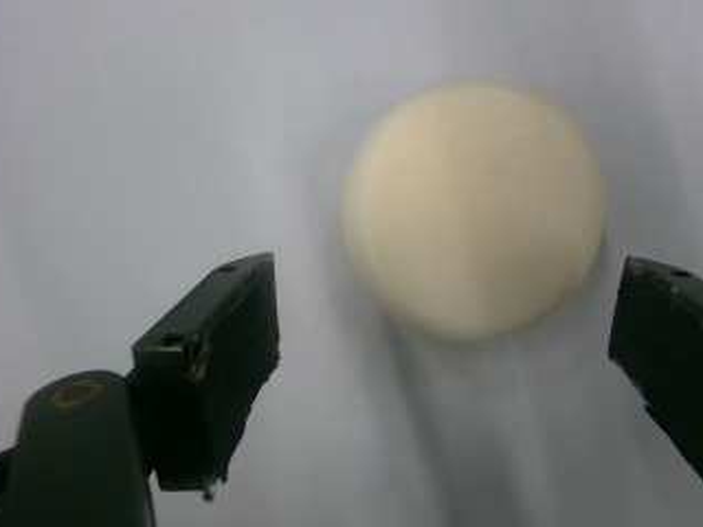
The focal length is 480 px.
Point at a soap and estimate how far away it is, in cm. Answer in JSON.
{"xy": [473, 200], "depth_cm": 11.2}
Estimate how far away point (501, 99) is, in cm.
11.5
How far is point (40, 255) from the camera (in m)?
0.147
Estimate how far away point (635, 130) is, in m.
0.149
